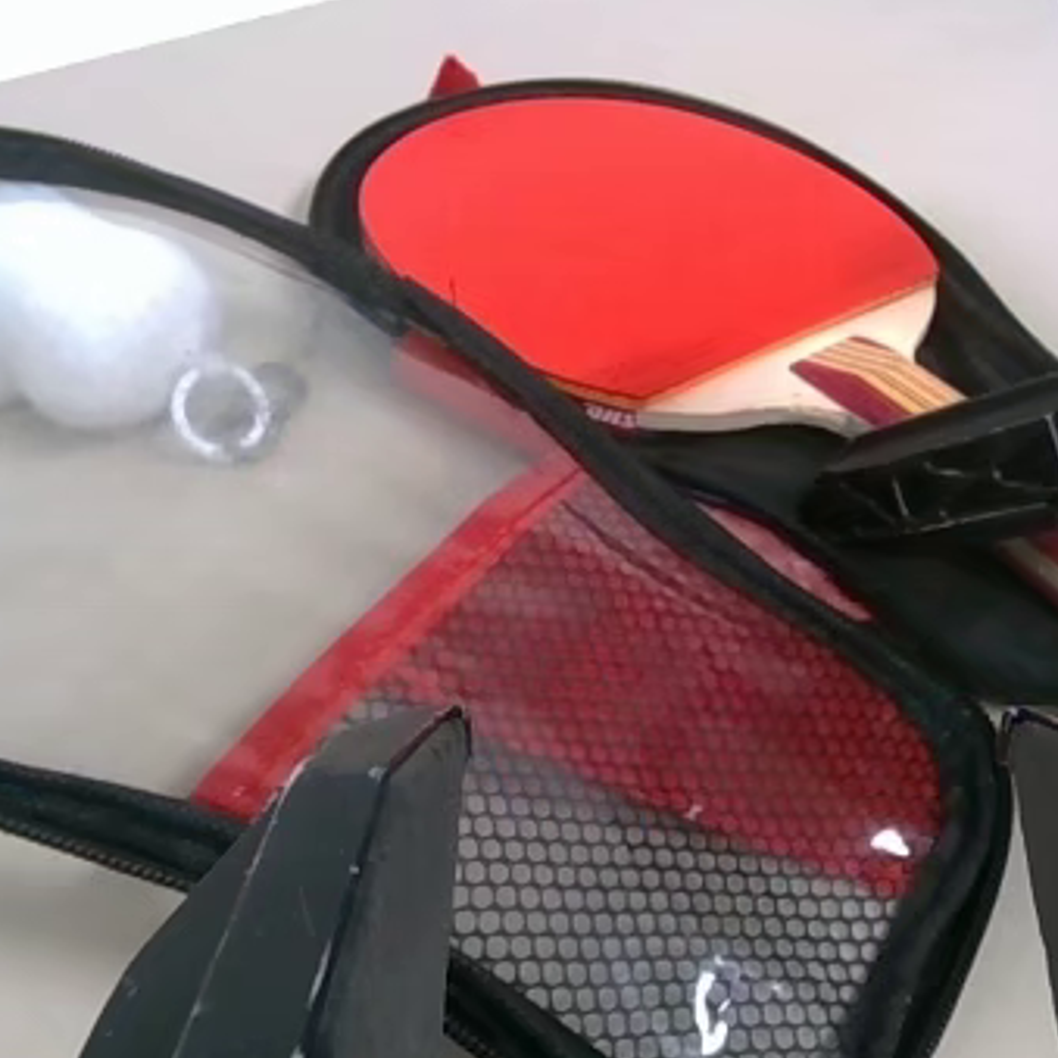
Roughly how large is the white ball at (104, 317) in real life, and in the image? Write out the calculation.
True span ≈ 4.7 cm
Edge pixels: (56, 419), (145, 233)
Span in the image = √((145 - 56)² + (419 - 233)²) = 206 px
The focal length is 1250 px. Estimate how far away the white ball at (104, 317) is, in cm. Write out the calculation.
Depth = focal length · true span / span in the image = 1250 · 4.7 / 206 = 28.5 cm
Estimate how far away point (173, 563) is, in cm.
25.1
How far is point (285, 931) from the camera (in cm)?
6.8
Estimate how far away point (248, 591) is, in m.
0.249
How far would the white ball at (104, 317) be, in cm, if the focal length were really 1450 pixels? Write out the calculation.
Depth = focal length · true span / span in the image = 1450 · 4.7 / 206 = 33.1 cm
